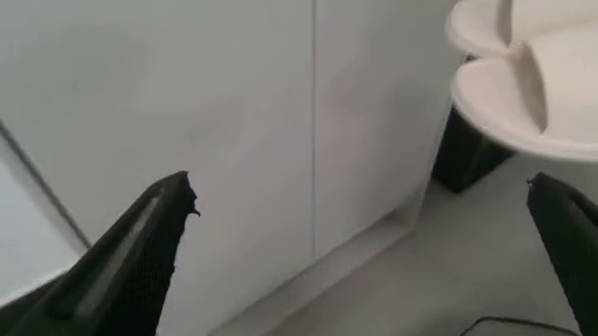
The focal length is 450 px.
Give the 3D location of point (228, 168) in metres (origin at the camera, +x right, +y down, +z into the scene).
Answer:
(-0.060, 0.001, 0.383)

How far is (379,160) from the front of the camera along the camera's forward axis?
1.817 ft

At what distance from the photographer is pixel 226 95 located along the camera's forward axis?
0.336m

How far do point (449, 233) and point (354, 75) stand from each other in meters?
0.564

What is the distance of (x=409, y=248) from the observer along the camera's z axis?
0.855 m

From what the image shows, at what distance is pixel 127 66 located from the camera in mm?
270

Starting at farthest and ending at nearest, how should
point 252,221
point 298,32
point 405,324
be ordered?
point 405,324
point 252,221
point 298,32

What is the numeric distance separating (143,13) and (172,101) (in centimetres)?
6.2

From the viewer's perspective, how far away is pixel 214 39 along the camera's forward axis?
0.990 ft

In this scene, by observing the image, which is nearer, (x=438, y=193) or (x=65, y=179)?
(x=65, y=179)

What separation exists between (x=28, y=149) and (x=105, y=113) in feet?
0.150

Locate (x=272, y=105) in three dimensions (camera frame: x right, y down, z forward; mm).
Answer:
(-22, -51, 375)

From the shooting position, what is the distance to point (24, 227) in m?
0.582

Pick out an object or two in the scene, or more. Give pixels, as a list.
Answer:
- white slippers (576,62)

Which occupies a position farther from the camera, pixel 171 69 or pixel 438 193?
pixel 438 193

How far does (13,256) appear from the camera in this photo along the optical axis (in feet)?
1.942

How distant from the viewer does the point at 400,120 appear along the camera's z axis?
529mm

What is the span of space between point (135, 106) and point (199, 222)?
139 millimetres
